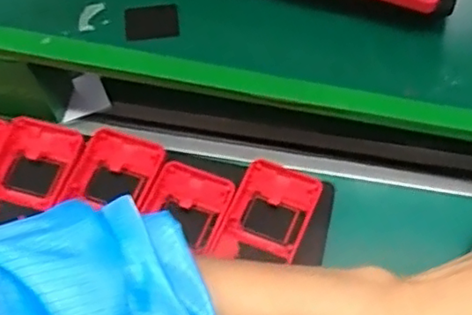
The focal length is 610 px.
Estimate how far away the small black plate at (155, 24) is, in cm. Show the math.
Edges: (124, 25), (179, 20)
True span ≈ 4.0 cm
Apparent span = √((179 − 124)² + (25 − 20)²) = 55 px
Distance from the camera = focal length × true span ÷ apparent span = 610 × 4.0 ÷ 55 = 44.4 cm
